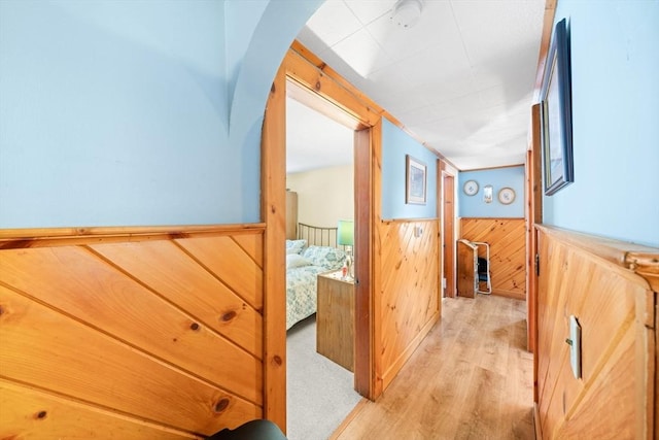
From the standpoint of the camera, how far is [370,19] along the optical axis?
1.07m

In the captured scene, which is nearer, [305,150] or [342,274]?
[342,274]

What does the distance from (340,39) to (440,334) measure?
3.10 metres

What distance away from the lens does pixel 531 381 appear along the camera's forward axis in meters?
2.04

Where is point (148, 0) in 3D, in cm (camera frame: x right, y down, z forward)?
(-57, -69, 76)

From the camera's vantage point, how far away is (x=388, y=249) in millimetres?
2062

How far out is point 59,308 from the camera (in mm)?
612

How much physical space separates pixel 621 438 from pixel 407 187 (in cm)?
221

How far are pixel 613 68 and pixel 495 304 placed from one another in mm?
4171

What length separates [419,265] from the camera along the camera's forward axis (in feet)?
8.94

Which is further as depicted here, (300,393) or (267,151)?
(300,393)

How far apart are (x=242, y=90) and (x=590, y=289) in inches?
47.3

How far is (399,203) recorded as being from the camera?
2309 millimetres

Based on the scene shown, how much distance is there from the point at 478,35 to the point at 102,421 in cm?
206

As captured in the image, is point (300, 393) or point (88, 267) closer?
point (88, 267)

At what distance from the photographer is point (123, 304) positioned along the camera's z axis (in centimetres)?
70

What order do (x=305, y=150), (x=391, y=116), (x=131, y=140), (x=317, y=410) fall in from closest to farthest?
(x=131, y=140) → (x=317, y=410) → (x=391, y=116) → (x=305, y=150)

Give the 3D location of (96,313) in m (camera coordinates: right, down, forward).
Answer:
(-0.64, 0.26, 0.66)

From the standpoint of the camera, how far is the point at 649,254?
0.91ft

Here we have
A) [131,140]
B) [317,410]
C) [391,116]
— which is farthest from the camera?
[391,116]

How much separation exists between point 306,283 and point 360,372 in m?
1.33

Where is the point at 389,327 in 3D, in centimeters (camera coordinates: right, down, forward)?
(52, 92, 208)

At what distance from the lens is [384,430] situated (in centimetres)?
162
